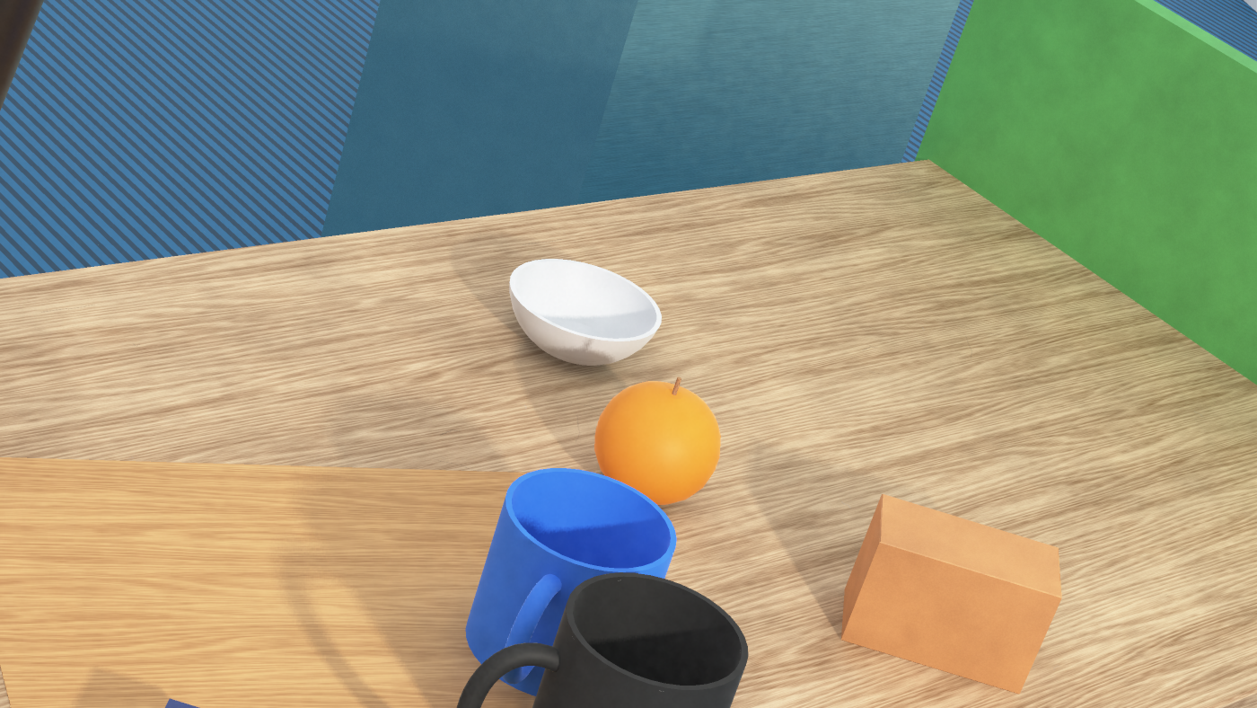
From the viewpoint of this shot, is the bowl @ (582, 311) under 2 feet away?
No.

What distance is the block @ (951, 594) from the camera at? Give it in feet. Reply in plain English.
Around 4.3 feet.

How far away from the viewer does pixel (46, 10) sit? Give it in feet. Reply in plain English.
Approximately 13.1 feet.

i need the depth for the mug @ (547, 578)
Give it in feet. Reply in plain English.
Close to 3.9 feet.

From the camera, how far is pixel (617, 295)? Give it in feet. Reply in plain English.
I'd say 5.1 feet.

